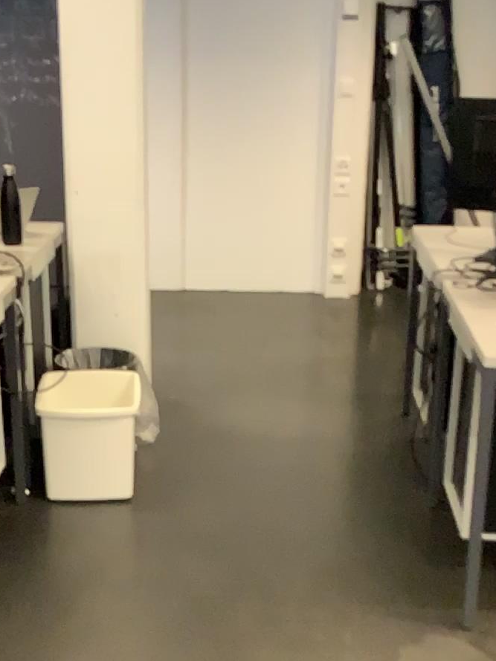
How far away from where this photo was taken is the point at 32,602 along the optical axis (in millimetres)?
3064

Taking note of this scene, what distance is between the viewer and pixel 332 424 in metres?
4.38

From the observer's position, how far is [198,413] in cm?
451

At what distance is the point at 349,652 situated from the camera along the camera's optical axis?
286cm

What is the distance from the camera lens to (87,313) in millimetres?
4293

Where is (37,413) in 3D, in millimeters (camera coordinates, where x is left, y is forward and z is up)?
(642, 3580, -253)

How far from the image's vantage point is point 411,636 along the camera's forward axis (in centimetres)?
293

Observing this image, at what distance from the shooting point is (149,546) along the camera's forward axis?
340 centimetres

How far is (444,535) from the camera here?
11.4 ft

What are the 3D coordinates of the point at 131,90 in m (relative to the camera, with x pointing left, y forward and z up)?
(0.40, 4.17, 0.84)

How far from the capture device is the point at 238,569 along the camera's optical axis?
327 cm
